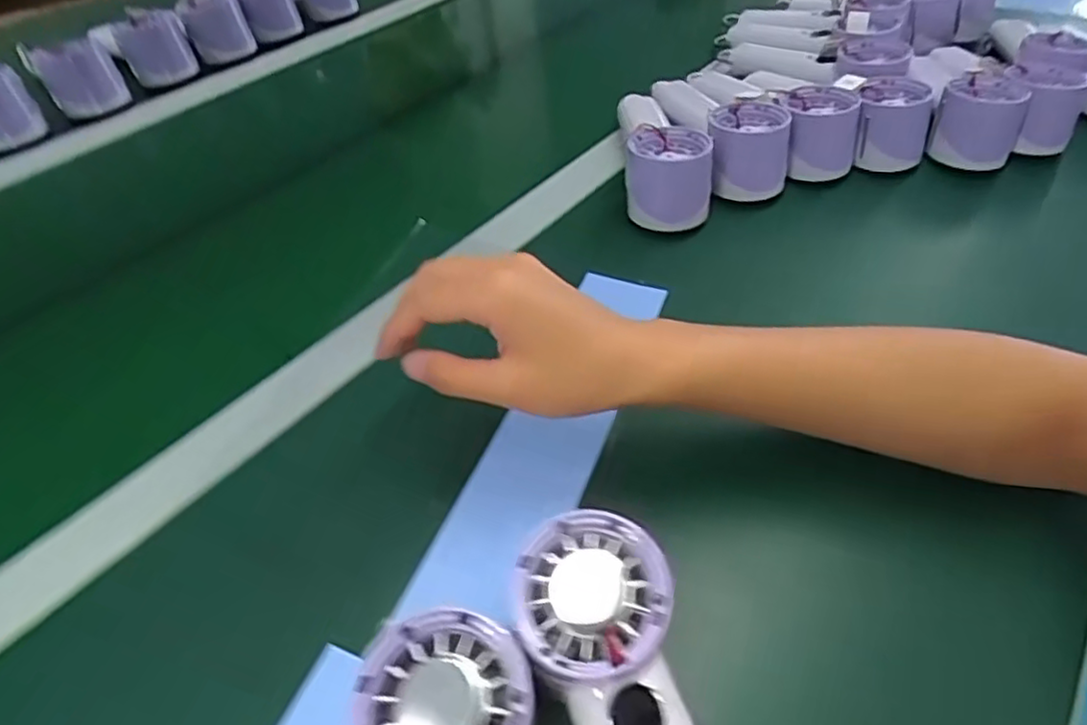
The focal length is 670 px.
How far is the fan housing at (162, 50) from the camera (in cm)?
73.4
